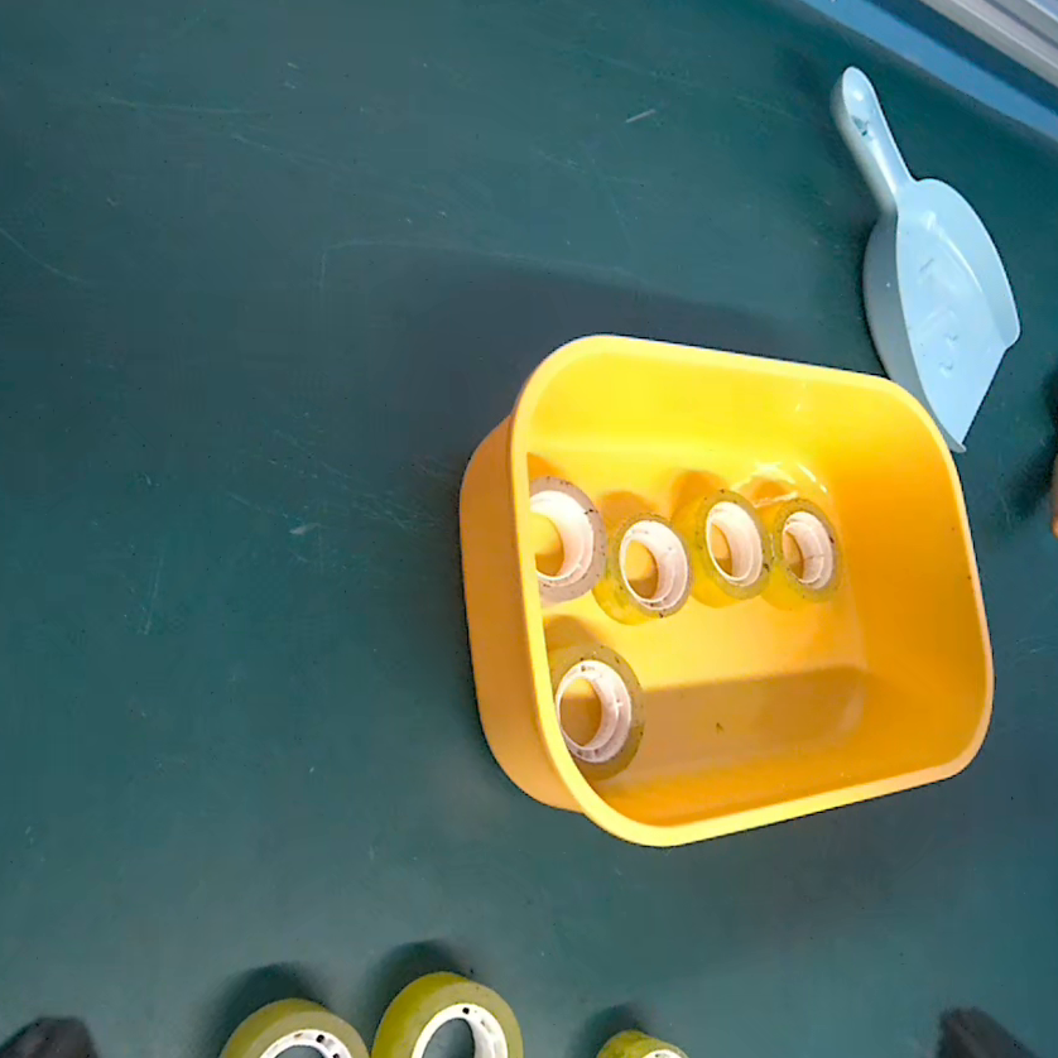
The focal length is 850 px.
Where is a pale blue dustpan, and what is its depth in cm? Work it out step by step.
Pixel: (938, 284)
Edge pixels: (861, 72), (975, 414)
Apparent span = √((975 − 861)² + (414 − 72)²) = 360 px
Real span ≈ 19.5 cm
Distance from the camera = focal length × real span / apparent span = 850 × 19.5 / 360 = 46.0 cm
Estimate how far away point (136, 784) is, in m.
0.254
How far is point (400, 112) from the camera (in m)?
0.344
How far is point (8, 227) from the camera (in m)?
0.263
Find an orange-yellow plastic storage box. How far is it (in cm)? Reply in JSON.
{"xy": [812, 706], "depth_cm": 39.9}
